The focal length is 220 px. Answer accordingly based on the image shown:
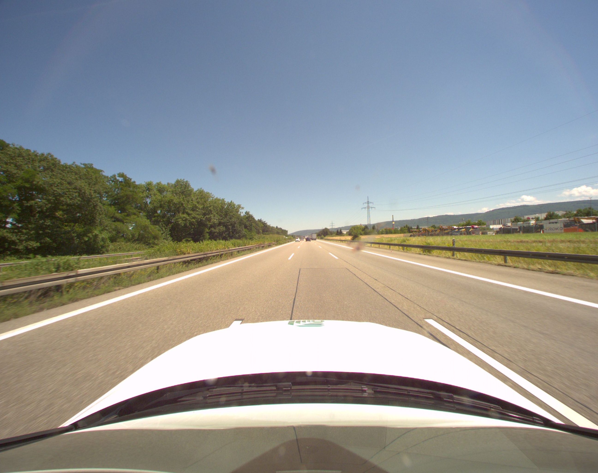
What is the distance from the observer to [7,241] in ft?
82.3

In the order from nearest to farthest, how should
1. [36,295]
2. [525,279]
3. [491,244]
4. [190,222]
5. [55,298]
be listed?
1. [36,295]
2. [55,298]
3. [525,279]
4. [491,244]
5. [190,222]

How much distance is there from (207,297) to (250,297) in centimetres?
108

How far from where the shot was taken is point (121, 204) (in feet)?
143

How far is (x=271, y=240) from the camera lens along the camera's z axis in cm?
4046

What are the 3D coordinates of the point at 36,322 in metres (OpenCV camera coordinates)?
(-5.10, 1.63, 4.27)

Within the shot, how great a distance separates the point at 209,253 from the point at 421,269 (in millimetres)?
12377

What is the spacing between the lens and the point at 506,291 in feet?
19.6

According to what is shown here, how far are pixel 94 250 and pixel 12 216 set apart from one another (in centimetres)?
1054

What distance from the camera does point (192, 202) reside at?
64.4m

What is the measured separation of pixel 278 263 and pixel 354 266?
14.7ft

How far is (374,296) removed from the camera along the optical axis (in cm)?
577

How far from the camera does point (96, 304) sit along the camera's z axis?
5291 millimetres

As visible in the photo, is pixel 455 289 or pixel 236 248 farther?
pixel 236 248

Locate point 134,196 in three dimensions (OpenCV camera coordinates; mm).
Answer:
(-33576, -7546, 44631)

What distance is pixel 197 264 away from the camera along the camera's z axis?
1365cm

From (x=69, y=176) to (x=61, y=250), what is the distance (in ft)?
31.4

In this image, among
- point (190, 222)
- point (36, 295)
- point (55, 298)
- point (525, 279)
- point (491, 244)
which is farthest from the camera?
point (190, 222)

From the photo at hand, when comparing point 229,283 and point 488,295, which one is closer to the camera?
point 488,295

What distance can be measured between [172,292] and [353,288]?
5246mm

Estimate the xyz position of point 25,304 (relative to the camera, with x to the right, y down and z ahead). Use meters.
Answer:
(-6.29, 1.56, 5.07)

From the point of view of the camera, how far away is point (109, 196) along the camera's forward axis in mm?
49988

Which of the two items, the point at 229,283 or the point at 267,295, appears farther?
the point at 229,283
